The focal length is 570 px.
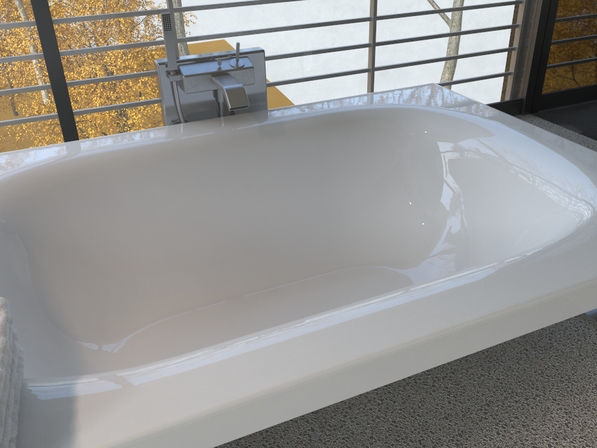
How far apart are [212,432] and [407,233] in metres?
1.32

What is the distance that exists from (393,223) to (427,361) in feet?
3.58

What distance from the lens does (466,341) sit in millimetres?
1076

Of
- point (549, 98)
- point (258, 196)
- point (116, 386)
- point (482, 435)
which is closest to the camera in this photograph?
point (116, 386)

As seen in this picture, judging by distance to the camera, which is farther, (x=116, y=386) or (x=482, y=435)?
(x=482, y=435)

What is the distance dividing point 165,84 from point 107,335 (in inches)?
34.7

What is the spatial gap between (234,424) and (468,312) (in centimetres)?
48

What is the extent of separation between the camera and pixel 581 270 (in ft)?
3.90

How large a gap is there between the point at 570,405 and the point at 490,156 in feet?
2.63

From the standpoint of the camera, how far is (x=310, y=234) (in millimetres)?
2067

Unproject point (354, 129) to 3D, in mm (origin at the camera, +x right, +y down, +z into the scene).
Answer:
(209, -351, 2102)

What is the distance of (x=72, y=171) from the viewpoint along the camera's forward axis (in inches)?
69.8

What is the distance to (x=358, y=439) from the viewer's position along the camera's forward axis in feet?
4.74

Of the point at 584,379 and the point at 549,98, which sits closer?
the point at 584,379

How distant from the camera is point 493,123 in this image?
6.41 feet

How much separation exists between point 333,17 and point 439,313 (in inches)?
138

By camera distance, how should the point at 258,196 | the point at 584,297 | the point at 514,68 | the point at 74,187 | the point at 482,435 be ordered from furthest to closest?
1. the point at 514,68
2. the point at 258,196
3. the point at 74,187
4. the point at 482,435
5. the point at 584,297

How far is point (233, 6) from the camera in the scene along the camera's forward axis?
5.22m

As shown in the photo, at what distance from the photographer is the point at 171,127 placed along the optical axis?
2.00 metres

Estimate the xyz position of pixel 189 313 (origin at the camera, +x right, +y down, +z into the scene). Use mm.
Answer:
(-354, 292, 1852)

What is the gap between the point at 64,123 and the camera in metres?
2.42

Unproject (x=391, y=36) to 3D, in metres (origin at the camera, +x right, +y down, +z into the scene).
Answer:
(0.74, -1.48, 4.45)

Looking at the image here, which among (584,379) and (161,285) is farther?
(161,285)
